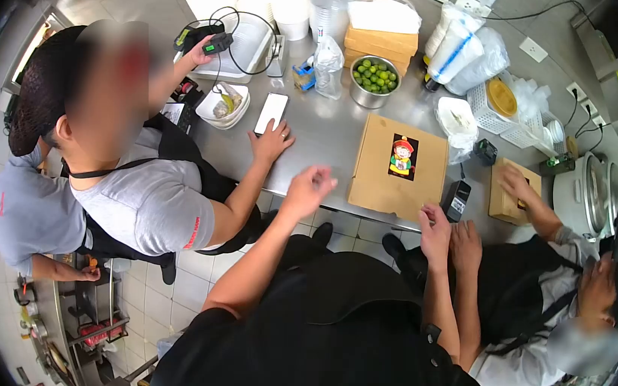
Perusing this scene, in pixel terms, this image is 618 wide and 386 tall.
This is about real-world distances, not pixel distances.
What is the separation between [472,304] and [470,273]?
86mm

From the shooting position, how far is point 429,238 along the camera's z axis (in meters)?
0.44

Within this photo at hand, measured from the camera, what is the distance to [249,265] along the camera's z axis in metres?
0.41

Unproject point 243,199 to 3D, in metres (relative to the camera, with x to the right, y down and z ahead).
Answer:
(-0.159, 0.017, 0.547)

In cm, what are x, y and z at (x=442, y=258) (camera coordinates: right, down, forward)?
(29.2, 14.6, 43.3)

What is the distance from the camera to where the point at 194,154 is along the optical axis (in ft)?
1.67

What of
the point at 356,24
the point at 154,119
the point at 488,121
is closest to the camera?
the point at 154,119

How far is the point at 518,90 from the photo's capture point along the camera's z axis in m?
0.55

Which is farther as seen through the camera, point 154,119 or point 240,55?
point 240,55

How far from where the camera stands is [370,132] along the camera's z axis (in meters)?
0.62

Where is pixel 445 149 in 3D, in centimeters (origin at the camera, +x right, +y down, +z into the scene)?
(41.5, -13.1, 60.9)

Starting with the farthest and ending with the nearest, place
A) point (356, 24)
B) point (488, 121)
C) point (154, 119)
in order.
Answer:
point (488, 121), point (356, 24), point (154, 119)

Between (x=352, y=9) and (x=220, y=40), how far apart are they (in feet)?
1.28

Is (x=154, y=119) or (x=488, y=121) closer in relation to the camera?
(x=154, y=119)

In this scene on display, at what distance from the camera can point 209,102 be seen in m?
0.66

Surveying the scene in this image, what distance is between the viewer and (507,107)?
1.781 feet

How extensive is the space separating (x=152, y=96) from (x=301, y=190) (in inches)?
17.70

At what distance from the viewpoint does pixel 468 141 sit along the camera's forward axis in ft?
2.06

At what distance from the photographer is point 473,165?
0.68 metres

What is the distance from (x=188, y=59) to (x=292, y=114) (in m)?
0.41

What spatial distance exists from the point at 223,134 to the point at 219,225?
15.35 inches

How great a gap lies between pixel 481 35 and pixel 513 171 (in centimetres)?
43.2

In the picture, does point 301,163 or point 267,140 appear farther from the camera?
point 301,163
